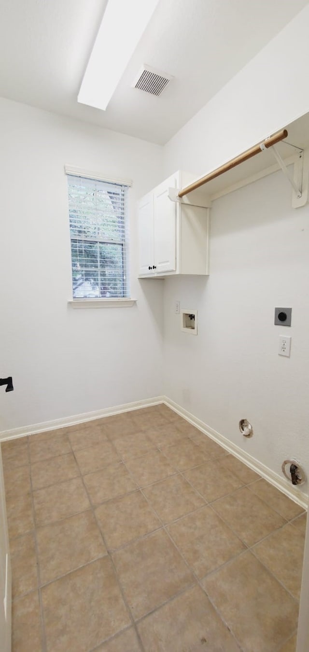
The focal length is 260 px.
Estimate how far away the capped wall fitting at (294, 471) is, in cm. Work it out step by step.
Edges: (285, 460), (301, 484)
Physical size ≈ 17.8 cm
Apparent size = √((301 - 285)² + (484 - 460)²) = 29 px
Distance from the camera = focal length × physical size / apparent size = 260 × 17.8 / 29 = 159.6 cm
